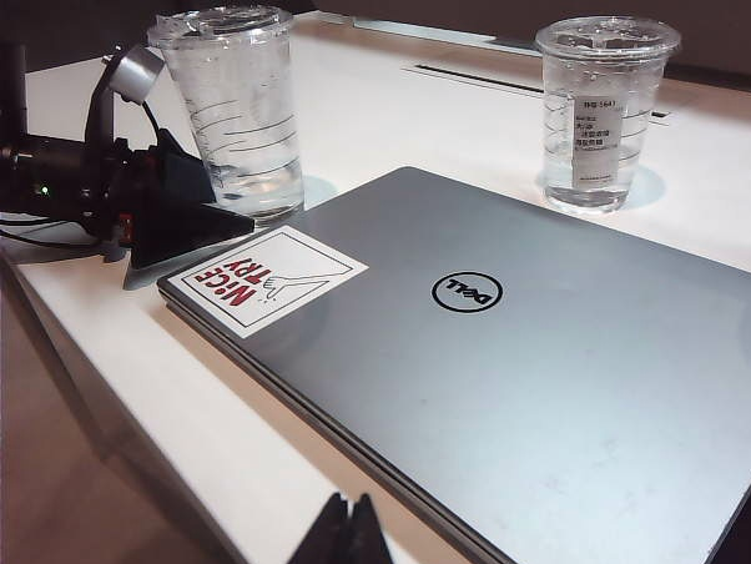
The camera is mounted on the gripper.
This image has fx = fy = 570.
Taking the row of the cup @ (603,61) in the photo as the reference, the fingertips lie below it.
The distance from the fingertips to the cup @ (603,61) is 0.349 metres.
